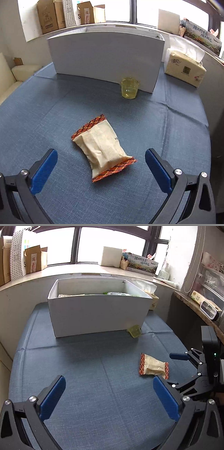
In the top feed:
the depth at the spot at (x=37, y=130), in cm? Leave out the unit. 15.5
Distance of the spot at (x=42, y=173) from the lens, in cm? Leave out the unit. 6.3
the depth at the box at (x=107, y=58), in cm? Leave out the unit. 20.1
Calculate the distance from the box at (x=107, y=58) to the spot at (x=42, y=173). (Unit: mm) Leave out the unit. 218
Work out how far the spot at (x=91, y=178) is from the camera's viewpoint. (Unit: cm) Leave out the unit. 11.4
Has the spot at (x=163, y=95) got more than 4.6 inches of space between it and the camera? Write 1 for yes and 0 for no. 1
